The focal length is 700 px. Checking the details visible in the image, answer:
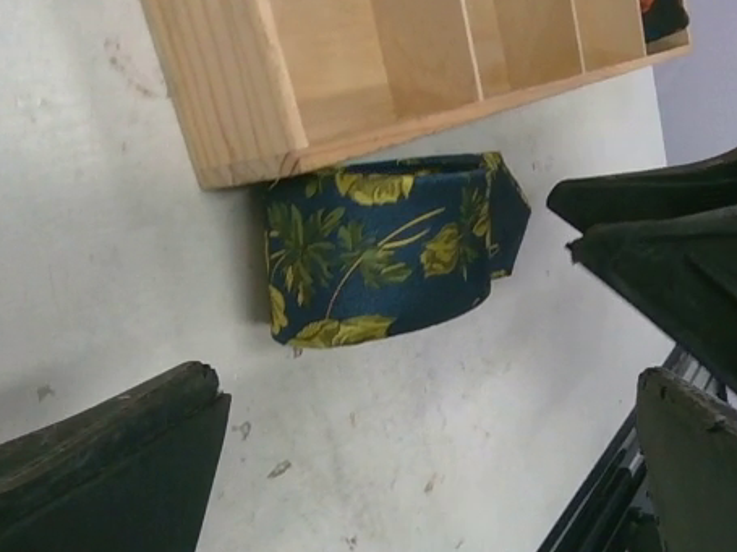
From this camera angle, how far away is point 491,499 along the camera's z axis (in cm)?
37.4

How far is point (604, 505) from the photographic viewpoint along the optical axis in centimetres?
48.4

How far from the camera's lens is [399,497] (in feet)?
1.04

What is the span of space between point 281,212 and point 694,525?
159 mm

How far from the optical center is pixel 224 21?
0.21 metres

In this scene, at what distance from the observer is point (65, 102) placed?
21.3 centimetres

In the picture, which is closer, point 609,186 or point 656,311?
point 656,311

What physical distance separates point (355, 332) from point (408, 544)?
0.470 feet

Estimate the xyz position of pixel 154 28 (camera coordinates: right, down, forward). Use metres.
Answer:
(-0.067, -0.078, 0.233)

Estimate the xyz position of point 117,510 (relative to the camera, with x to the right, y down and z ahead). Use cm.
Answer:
(-3.6, 3.5, 10.6)

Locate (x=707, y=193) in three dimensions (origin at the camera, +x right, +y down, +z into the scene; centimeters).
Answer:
(14.0, -3.4, 27.7)

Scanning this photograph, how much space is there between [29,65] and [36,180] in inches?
1.25

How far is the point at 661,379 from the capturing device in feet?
0.42

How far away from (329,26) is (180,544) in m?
0.22

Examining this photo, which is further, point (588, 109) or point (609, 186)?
point (588, 109)

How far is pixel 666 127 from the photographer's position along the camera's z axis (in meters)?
0.66

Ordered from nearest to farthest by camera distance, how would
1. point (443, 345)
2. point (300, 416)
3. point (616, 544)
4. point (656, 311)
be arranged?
point (656, 311) < point (300, 416) < point (443, 345) < point (616, 544)

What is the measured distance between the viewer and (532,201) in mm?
421

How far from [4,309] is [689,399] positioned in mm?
173

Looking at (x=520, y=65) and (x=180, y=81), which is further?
(x=520, y=65)

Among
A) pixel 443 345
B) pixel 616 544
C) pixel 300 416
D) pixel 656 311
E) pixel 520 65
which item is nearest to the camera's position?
pixel 656 311

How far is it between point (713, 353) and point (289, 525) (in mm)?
166

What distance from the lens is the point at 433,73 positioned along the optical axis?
30.1cm
